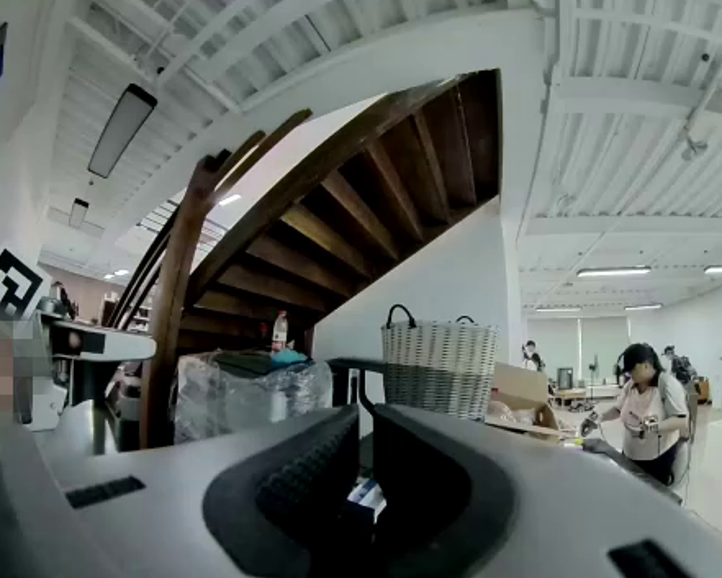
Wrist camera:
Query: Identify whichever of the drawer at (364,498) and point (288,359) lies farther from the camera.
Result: point (288,359)
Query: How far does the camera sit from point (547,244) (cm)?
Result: 260.4
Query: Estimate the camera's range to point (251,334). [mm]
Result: 2100
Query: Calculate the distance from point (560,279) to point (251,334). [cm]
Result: 433.3
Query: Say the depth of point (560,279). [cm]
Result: 326.7
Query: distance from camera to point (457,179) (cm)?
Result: 171.9
